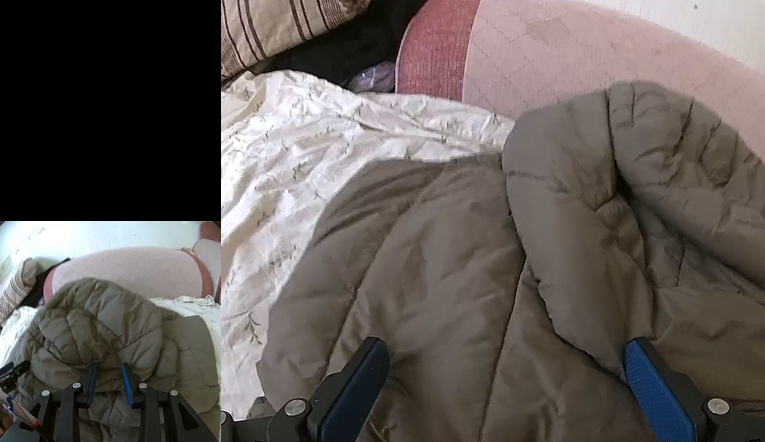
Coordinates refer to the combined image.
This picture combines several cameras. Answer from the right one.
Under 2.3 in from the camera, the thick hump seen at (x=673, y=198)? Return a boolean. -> False
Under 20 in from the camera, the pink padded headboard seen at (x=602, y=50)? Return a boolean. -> True
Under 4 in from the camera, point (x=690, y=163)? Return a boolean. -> False
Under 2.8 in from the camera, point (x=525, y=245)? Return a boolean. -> False
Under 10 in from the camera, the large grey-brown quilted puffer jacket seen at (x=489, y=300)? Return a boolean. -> True
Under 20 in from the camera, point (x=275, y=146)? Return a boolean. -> True
